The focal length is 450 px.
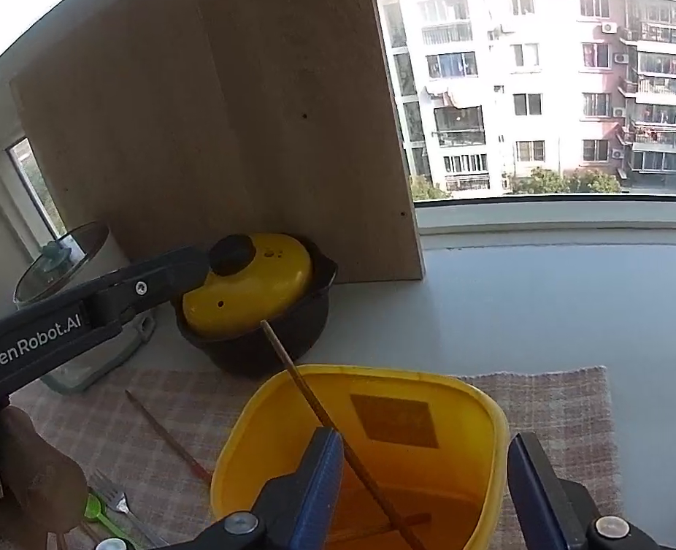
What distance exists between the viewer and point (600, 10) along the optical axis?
36.6cm

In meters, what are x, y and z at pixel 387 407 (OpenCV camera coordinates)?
(0.028, 0.079, 0.259)

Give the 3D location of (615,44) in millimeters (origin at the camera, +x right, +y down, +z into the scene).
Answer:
(292, -271, 384)

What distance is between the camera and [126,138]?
1.682 feet

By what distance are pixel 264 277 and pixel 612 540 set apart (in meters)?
0.397

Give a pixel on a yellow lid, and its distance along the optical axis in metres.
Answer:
(255,289), 0.426 metres

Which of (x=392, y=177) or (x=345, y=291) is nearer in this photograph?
(x=392, y=177)

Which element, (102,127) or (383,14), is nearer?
(383,14)

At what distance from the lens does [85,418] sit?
499 millimetres

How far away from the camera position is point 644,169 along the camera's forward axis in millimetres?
460

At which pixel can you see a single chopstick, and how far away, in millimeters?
(166, 436), 431 millimeters

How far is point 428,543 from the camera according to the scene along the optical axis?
28.0 cm

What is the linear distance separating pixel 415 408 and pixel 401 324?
0.728 ft

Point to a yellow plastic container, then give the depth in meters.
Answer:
(387,375), 0.242 meters

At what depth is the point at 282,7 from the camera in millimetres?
378

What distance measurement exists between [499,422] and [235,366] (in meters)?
0.312

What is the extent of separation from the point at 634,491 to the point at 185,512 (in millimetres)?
386

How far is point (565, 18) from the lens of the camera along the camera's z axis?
0.388 m

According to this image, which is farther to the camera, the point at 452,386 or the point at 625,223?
the point at 625,223

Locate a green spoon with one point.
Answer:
(93,508)

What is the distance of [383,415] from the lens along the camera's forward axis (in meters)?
0.265
